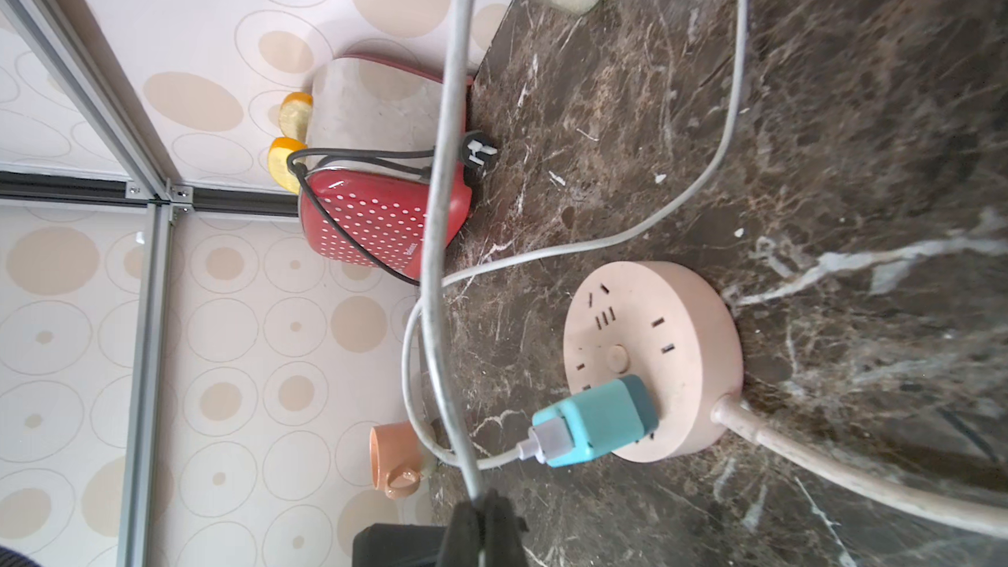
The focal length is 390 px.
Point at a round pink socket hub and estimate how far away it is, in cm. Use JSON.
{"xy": [648, 319], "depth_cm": 19.4}
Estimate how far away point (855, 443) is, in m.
0.144
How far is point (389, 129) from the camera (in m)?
0.435
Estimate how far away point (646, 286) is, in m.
0.194
